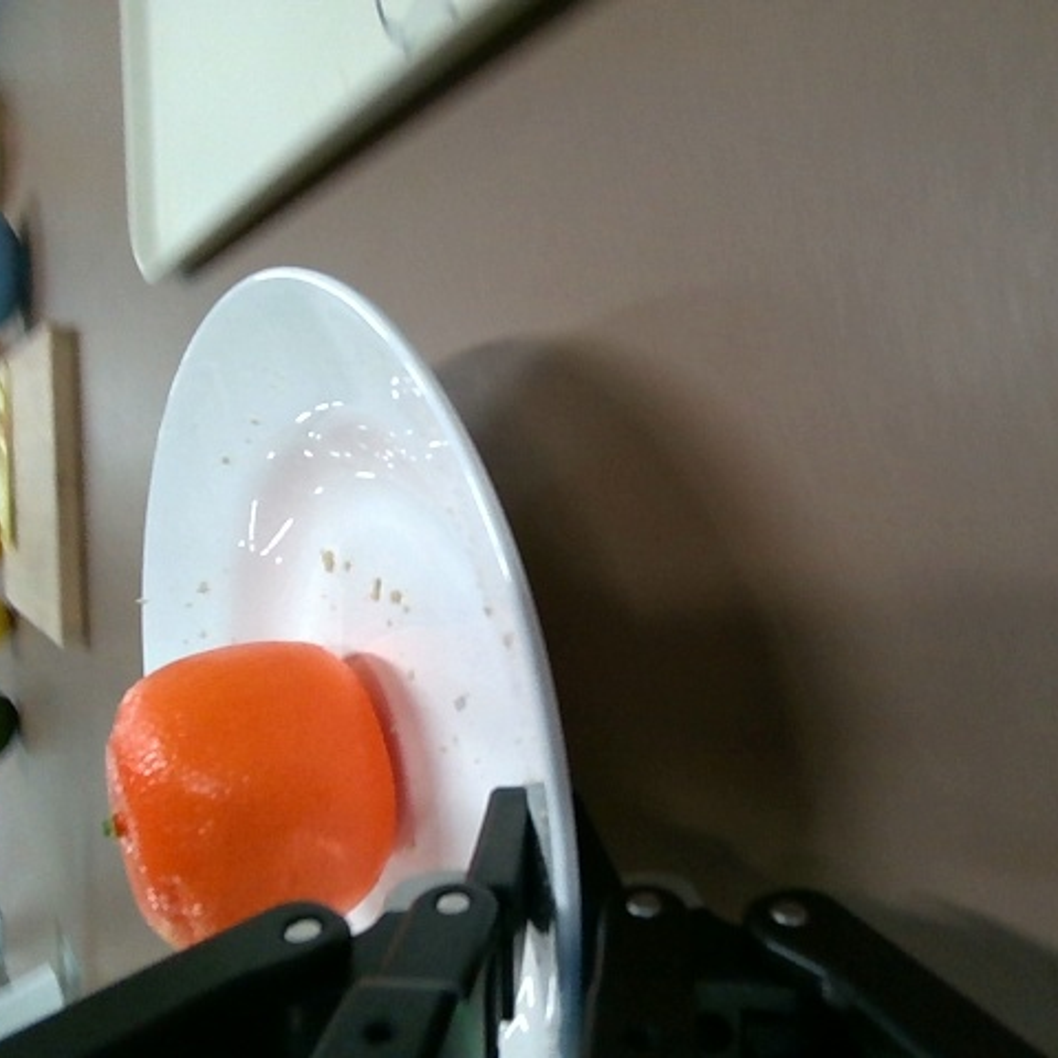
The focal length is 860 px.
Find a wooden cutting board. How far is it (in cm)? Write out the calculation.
Location: (45, 585)
Opposite edges: (42, 325), (45, 633)
Span in pixels = √((45 - 42)² + (633 - 325)²) = 308 px
Real span ≈ 24.9 cm
Depth = focal length · real span / span in pixels = 860 · 24.9 / 308 = 69.5 cm
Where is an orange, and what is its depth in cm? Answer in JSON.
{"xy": [252, 783], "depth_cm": 17.7}
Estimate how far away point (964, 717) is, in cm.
12.6
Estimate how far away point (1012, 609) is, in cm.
12.0
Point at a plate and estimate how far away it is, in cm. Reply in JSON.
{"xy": [325, 512], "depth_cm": 23.1}
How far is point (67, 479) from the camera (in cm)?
64.0
